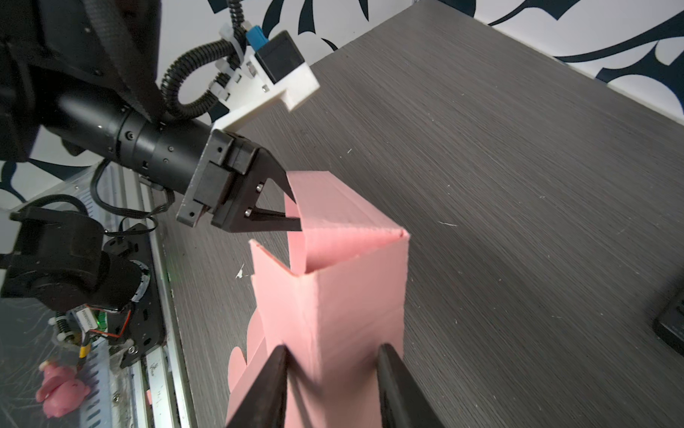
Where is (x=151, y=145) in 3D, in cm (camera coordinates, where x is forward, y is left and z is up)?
(17.4, 13.5, 4.5)

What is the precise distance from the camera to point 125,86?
0.151 meters

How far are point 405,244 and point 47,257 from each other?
0.355 meters

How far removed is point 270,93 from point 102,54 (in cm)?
9.5

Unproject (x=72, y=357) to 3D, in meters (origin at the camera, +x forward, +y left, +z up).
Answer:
(0.335, 0.369, -0.182)

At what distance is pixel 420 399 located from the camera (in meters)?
0.067

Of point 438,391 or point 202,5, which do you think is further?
point 202,5

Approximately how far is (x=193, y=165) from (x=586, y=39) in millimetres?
611

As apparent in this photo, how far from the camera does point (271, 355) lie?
87 mm

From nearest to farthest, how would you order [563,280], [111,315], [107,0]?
[107,0] < [563,280] < [111,315]

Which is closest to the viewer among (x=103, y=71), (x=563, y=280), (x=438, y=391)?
(x=103, y=71)

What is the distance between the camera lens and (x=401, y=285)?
90 mm

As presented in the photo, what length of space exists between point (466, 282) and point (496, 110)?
27.4 cm

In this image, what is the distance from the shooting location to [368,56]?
0.530 metres

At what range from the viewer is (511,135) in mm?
389

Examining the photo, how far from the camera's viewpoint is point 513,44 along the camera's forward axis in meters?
0.475

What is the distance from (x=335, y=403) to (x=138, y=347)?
1.213 feet

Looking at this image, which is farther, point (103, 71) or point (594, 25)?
point (594, 25)

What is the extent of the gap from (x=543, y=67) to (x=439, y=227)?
13.46 inches

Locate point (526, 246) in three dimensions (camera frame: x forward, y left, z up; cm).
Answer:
(31.4, -22.2, -3.6)

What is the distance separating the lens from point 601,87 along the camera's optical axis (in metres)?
0.402

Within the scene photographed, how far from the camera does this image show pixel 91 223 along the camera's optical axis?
28.7 centimetres

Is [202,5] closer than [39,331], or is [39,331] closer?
[39,331]
